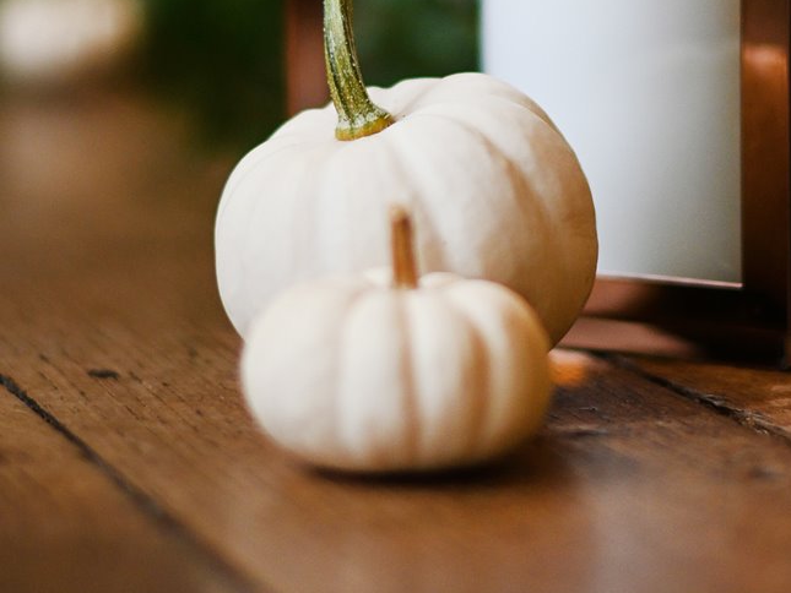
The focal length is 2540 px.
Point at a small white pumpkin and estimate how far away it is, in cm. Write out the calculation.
Position in the image: (418, 167)
Edges: (231, 179), (591, 196)
Apparent size = sqrt((591 - 231)**2 + (196 - 179)**2) = 360 px
Real size ~ 8.6 cm
Depth = focal length * real size / apparent size = 2540 * 8.6 / 360 = 60.7 cm
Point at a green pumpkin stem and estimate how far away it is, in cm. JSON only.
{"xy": [347, 61], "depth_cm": 62.4}
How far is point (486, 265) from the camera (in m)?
0.597
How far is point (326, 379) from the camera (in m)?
0.546
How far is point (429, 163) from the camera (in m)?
0.601
